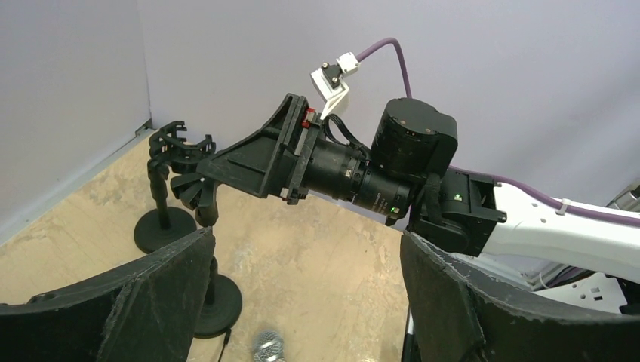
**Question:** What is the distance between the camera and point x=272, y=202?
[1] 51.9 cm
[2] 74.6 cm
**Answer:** 2

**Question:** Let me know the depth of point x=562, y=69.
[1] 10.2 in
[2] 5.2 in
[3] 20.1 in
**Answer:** 3

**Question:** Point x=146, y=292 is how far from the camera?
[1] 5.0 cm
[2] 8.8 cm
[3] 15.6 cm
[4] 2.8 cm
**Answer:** 2

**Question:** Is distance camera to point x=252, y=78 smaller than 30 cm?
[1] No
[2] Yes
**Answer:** 1

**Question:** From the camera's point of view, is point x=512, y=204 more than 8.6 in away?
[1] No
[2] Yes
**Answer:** 2

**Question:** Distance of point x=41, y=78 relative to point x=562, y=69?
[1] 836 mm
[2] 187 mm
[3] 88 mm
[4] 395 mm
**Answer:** 1

